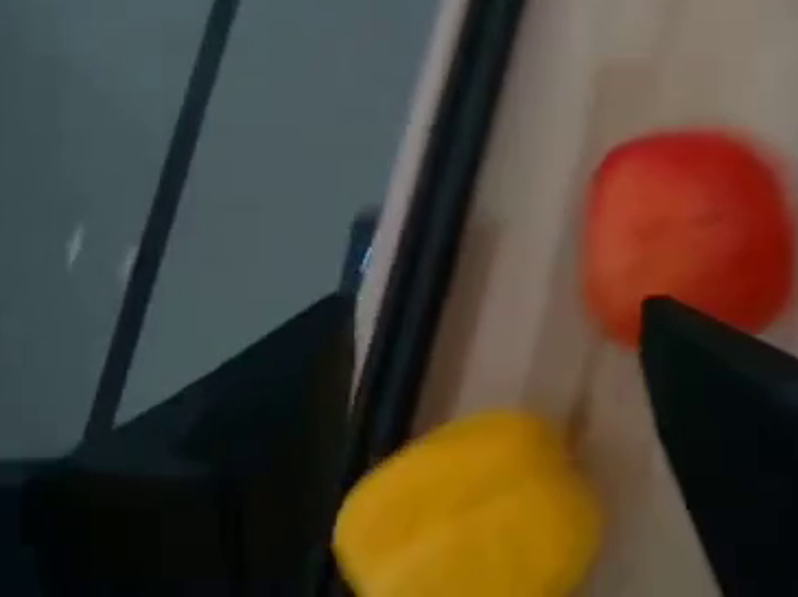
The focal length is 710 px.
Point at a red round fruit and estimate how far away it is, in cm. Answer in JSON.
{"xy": [687, 228], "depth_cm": 20.1}
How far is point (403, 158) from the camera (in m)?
0.31
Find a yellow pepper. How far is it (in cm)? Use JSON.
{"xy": [468, 521], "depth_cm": 22.0}
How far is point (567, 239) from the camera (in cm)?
28.2
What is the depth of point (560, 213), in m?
0.29
